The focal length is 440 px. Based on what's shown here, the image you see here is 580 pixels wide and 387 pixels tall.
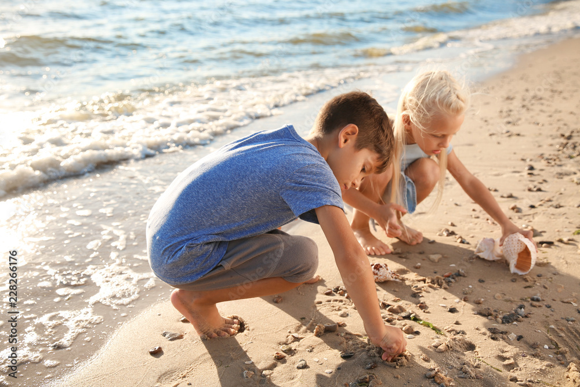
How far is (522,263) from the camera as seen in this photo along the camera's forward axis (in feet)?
8.48

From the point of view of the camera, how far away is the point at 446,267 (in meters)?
2.73

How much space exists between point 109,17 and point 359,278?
40.0ft

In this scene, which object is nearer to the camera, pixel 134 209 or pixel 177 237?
pixel 177 237

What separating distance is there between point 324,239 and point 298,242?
3.46ft

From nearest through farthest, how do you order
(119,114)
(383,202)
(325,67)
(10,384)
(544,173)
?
(10,384) → (383,202) → (544,173) → (119,114) → (325,67)

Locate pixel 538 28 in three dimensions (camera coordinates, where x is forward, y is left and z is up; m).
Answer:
(13.39, -7.56, 5.01)

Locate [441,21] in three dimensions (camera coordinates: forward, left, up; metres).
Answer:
(15.95, -5.49, 6.24)

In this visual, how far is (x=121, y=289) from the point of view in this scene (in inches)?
102

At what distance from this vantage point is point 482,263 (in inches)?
108

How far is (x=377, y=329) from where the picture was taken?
1829 millimetres

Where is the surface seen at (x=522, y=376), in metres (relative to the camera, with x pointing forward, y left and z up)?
(1.81, -0.96, -0.75)

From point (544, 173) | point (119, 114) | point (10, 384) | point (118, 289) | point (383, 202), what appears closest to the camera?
point (10, 384)

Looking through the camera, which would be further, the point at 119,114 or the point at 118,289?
the point at 119,114

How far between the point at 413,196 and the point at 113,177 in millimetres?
2750

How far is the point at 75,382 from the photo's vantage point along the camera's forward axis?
1940mm

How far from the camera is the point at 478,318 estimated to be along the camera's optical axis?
2207 mm

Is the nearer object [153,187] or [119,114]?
[153,187]

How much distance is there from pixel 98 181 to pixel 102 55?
18.3 ft

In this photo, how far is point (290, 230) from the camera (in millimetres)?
3338

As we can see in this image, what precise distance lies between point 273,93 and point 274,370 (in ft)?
18.1

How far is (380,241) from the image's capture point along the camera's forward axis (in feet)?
10.1

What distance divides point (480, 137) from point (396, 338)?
359 centimetres
